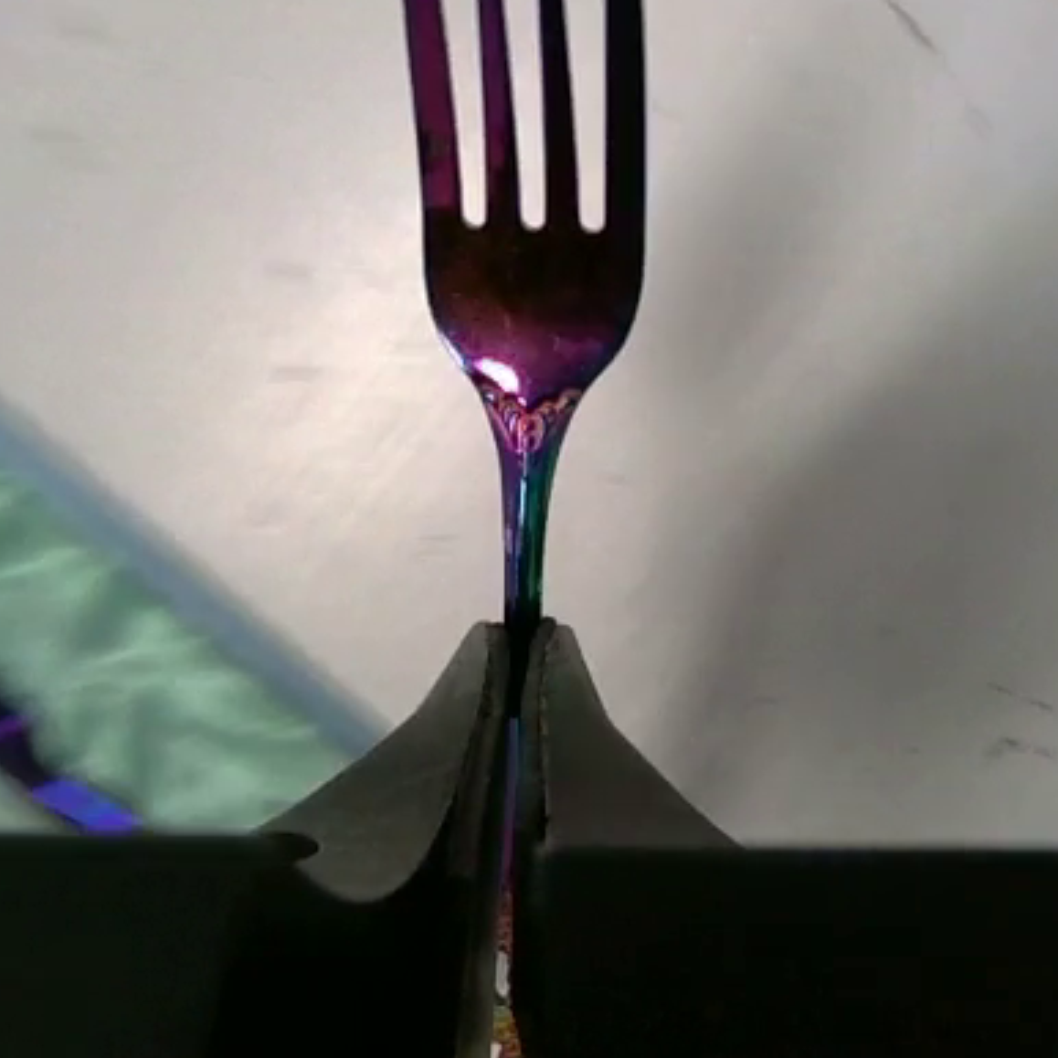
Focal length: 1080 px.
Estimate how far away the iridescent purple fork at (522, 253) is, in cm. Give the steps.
Actual span ≈ 2.6 cm
Edge pixels: (426, 259), (642, 246)
Apparent span = √((642 − 426)² + (259 − 246)²) = 216 px
Depth = focal length × actual span / apparent span = 1080 × 2.6 / 216 = 13.0 cm
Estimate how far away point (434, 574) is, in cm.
24.8
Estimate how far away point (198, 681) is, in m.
0.259
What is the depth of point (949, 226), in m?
0.221
